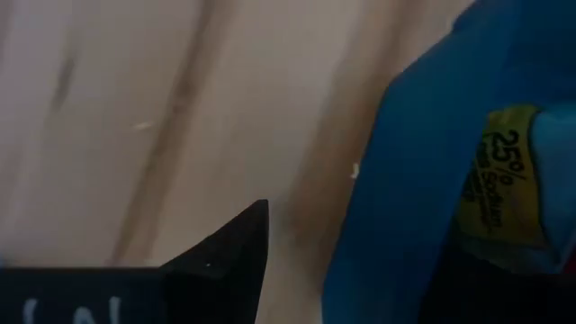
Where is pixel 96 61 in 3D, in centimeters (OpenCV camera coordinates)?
(-6.8, -3.6, 10.1)

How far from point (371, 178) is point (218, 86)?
0.064 m

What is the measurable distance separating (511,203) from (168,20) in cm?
13.1

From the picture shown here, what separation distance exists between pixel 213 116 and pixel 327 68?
0.150 ft

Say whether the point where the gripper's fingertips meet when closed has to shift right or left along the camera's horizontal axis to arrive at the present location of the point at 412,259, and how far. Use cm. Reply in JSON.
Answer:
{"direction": "right", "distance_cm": 1.8}

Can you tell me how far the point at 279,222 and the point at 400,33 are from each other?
3.38 inches

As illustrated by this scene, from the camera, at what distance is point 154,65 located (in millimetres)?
103

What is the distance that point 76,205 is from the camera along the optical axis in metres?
0.108

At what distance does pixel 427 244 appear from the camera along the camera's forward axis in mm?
67

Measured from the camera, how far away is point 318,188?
11.5cm

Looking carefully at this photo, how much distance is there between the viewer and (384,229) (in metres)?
0.081

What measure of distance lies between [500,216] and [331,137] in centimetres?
6.3

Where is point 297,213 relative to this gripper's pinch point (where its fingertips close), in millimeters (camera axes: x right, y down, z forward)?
(-7, 0, 6)

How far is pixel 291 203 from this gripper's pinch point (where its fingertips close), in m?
0.012

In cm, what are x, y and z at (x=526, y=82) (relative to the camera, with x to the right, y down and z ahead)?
(8.9, -3.1, 10.9)

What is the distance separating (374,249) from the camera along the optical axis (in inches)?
3.37

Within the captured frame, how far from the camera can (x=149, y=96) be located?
0.105 meters

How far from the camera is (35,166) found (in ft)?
0.344

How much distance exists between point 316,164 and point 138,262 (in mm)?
80

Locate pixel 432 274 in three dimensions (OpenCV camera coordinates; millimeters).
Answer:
(30, 23, 60)

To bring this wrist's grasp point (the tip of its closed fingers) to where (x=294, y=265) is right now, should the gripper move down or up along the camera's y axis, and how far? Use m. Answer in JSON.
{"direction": "down", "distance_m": 0.022}

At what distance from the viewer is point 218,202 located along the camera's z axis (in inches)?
4.43
